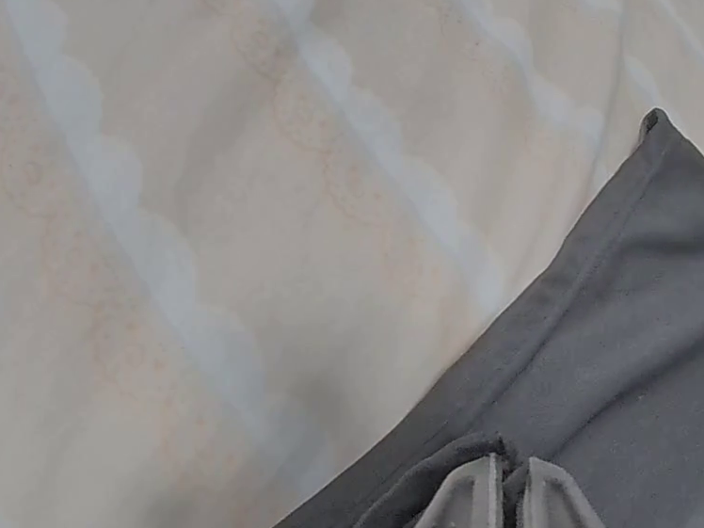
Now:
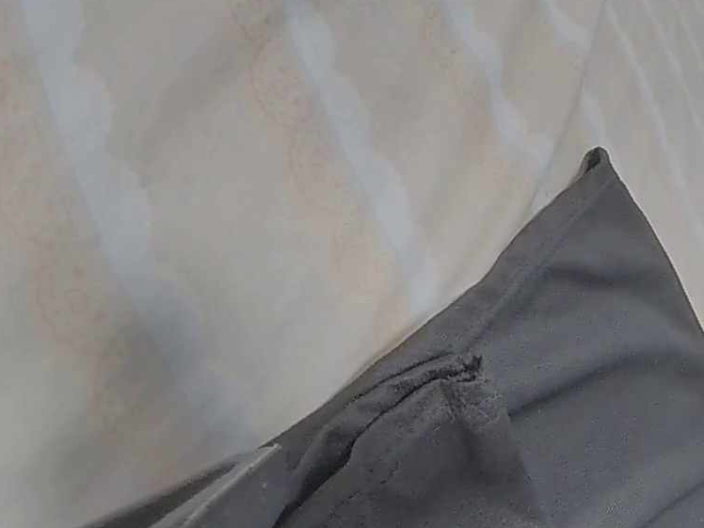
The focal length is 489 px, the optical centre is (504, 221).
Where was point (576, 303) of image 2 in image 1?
[660, 275]
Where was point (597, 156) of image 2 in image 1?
[654, 118]
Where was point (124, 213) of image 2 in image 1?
[168, 262]
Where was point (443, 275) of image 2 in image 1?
[508, 269]
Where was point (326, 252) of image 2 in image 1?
[378, 267]
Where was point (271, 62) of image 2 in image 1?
[289, 92]
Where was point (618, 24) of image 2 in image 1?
out of view
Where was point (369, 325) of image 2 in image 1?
[436, 333]
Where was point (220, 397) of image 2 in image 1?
[290, 428]
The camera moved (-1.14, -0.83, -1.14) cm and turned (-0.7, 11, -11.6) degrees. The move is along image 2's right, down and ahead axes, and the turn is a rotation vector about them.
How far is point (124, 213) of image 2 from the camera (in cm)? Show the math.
Match in image 1: (168, 262)
Lens distortion: too large to triangulate
Depth by eye ≈ 10.4 cm
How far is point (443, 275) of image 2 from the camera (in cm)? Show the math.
Match in image 1: (508, 269)
Lens distortion: small
With the camera's turn undone = (508, 269) rotated by (0.7, -11, 11.6) degrees = (404, 254)
Parallax in x = 404 − 443 = -39 px
Pixels from centre = 404 − 504 = -100 px
Depth = (focal length × move right − pixels from centre × move ahead) ÷ parallax = (489 × (-1.14) − (-100) × (-1.14)) ÷ (-39) = (-557.46 − 114) ÷ (-39) = -671.46 ÷ (-39) = 17.2 cm
